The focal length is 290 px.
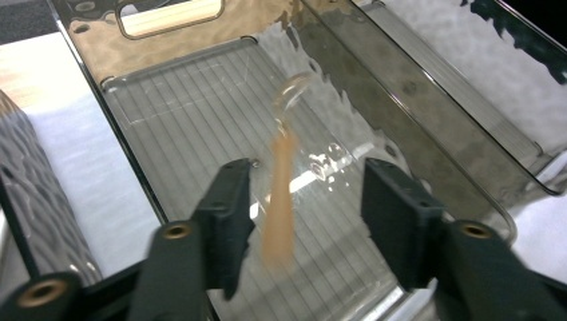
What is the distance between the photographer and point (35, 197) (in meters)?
0.141

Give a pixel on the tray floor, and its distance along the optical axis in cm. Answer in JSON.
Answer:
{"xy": [187, 126], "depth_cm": 23.1}

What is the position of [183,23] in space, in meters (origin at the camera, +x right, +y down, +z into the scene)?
(-0.084, -0.116, 0.243)

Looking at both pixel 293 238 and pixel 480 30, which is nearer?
pixel 293 238

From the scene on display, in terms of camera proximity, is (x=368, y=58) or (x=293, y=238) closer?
(x=293, y=238)

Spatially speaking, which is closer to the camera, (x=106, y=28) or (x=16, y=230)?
(x=16, y=230)

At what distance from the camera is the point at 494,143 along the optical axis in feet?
0.599

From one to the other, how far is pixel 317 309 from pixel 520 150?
0.261 meters

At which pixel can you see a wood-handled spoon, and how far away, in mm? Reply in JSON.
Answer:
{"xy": [280, 214], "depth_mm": 211}

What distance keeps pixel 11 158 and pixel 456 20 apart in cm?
38.8

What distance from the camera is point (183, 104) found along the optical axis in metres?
0.240

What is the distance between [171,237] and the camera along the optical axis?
6.4 cm

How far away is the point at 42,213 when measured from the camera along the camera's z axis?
5.43 inches

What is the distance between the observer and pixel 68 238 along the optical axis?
154 mm

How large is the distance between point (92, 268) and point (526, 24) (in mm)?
392

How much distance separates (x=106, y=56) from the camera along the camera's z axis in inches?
8.92

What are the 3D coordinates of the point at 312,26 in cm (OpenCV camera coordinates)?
(2.2, -10.2, 21.8)

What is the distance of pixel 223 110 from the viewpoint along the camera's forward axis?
0.244m

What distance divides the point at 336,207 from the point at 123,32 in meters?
0.209
